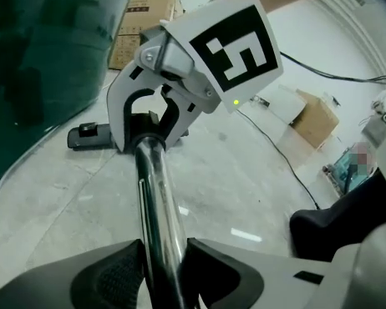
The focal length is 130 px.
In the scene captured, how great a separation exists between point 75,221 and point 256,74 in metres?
0.259

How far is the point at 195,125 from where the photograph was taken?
0.420 meters

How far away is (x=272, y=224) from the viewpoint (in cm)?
23.2

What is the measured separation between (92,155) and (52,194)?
3.91 inches

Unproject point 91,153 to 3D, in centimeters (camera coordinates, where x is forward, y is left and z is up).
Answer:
(19.3, 19.0, 0.9)

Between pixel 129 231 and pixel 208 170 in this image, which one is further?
pixel 208 170

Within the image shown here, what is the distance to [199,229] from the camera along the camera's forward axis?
16.7 cm

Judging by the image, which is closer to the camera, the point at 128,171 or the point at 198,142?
the point at 128,171

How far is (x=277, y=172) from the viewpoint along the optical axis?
16.30 inches

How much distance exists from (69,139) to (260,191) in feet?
1.407

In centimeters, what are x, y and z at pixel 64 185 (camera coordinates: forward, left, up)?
(12.8, 19.7, -3.9)

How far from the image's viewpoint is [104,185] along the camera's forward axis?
0.524 ft

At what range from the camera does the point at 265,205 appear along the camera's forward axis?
0.264m

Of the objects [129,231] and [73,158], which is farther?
[73,158]

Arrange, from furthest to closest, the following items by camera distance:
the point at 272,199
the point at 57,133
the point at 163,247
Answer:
the point at 272,199, the point at 57,133, the point at 163,247

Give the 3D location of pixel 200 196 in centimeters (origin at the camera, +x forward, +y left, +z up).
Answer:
(21.3, -1.4, -7.3)

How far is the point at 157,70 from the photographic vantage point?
0.102 meters

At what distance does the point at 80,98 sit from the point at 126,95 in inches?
11.19

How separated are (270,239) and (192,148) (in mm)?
258

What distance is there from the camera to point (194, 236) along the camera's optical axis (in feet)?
0.510

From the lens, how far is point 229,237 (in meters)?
0.174

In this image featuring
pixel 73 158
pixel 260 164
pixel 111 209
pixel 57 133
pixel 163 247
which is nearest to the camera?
pixel 163 247

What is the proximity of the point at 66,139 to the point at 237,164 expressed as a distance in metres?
0.419
